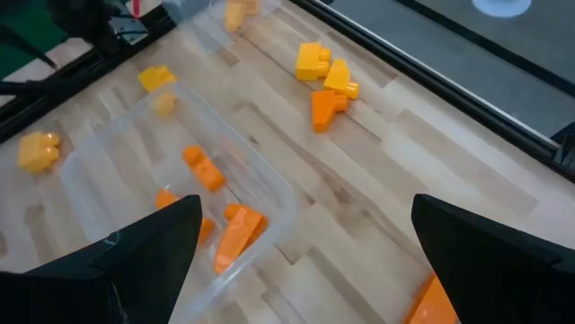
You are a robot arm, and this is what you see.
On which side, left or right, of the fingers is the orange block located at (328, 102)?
right
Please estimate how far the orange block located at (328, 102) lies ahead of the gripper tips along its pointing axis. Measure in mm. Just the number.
383
